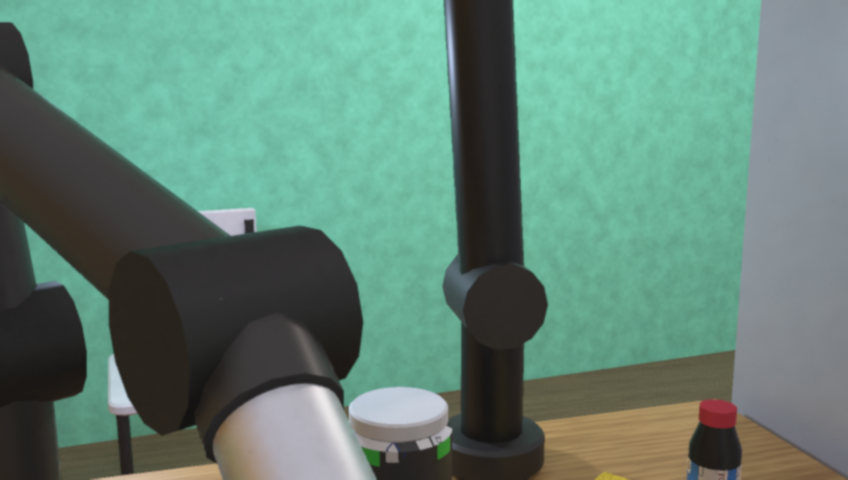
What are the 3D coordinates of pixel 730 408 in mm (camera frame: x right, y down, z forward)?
(255, 140, 698)

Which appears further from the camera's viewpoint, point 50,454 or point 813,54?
point 813,54

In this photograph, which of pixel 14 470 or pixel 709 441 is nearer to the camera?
pixel 14 470

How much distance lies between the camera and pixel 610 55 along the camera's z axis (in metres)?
3.274

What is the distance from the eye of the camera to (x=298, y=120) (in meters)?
2.900

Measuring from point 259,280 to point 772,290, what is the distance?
719 mm

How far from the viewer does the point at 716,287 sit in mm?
3670

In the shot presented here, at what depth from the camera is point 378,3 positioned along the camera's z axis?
2.920 metres

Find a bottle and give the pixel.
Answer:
[715, 443]

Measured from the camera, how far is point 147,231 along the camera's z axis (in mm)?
462

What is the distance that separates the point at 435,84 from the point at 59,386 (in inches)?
99.13

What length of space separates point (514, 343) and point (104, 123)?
2244 mm

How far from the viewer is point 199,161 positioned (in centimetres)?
281.2

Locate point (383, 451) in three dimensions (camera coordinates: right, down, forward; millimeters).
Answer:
(-30, 159, 632)

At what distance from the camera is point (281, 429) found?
14.77 inches

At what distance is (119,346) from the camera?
1.483 ft

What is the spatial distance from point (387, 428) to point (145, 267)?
27.6 centimetres

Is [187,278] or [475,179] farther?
[475,179]
